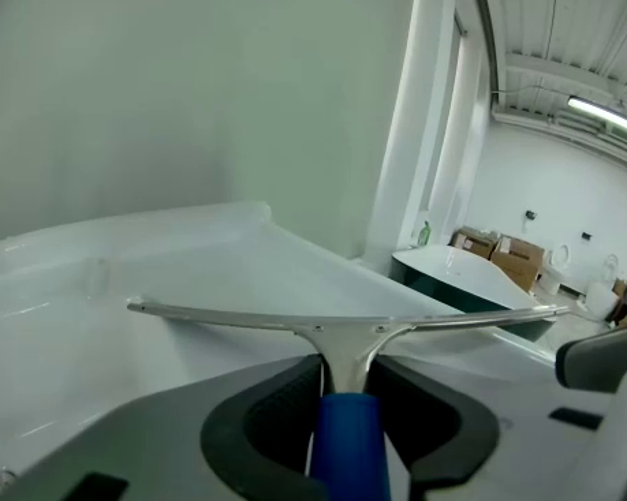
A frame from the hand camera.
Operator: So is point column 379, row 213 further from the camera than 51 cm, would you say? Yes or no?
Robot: Yes.
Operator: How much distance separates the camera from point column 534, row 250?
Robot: About 163.4 cm.
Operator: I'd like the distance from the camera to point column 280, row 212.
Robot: About 69.0 cm.
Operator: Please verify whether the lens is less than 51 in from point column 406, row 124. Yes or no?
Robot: Yes.
